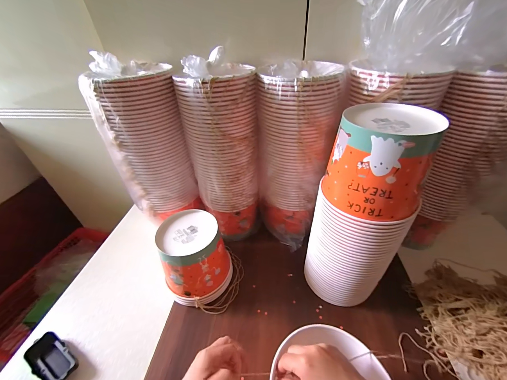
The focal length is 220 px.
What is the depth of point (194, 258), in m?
0.435
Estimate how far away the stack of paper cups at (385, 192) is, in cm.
41.2
